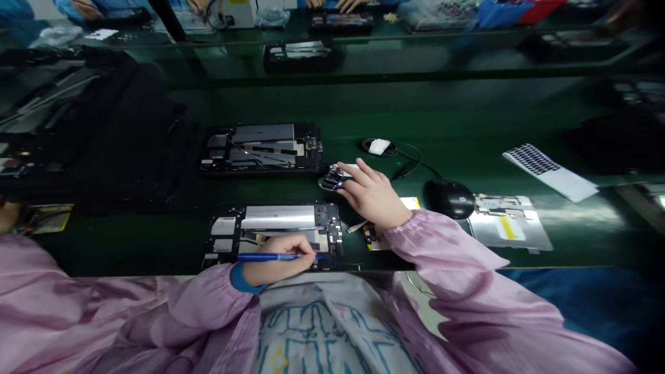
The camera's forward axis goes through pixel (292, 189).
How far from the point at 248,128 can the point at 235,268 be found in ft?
1.21

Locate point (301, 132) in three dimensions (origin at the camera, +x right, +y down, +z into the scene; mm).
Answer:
(20, -164, 365)

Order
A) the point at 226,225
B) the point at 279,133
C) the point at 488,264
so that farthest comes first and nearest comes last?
the point at 279,133
the point at 226,225
the point at 488,264

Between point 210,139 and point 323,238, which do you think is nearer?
point 323,238

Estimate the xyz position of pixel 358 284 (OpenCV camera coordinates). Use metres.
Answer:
(0.136, 0.257, 0.342)

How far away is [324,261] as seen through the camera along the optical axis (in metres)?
0.29

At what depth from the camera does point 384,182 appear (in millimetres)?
283

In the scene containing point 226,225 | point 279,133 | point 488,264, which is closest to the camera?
point 488,264

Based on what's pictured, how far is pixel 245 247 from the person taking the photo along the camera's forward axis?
30.0cm

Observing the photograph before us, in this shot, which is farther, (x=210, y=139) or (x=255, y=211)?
(x=210, y=139)

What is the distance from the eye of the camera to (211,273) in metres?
0.24

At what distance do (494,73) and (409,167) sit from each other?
1602 millimetres

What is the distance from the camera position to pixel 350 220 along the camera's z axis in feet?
1.16

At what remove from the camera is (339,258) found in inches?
11.39

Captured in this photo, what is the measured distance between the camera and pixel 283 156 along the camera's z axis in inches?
13.70

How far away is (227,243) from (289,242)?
0.439 ft

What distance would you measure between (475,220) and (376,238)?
0.21m

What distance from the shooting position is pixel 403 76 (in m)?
1.10

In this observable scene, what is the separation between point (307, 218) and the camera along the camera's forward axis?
12.52 inches

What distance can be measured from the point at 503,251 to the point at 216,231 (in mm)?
544

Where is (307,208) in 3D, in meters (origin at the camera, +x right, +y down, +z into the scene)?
(0.031, 0.048, 0.327)

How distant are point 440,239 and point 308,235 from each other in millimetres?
187

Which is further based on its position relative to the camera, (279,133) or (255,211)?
(279,133)
